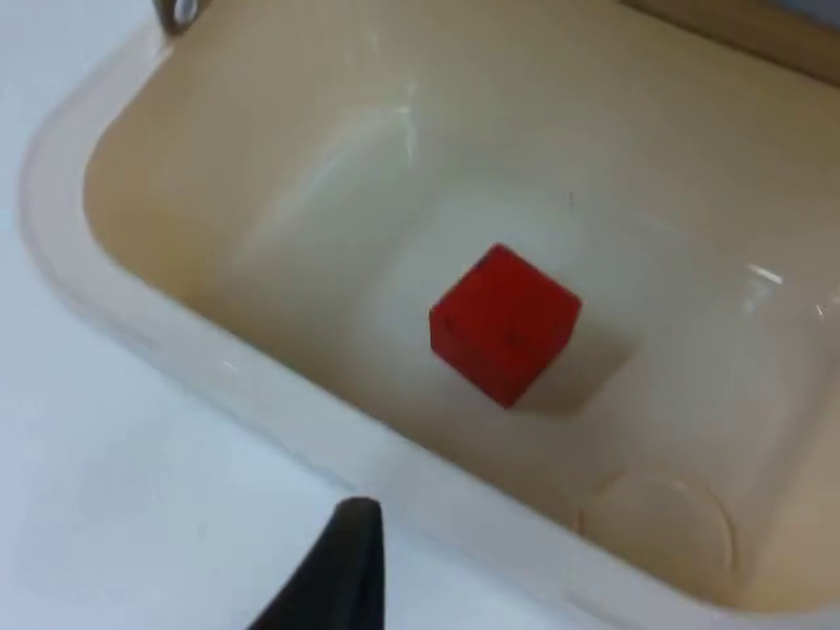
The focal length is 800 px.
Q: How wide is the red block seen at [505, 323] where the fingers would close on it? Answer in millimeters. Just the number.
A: 59
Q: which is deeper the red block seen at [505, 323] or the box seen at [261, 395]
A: red block
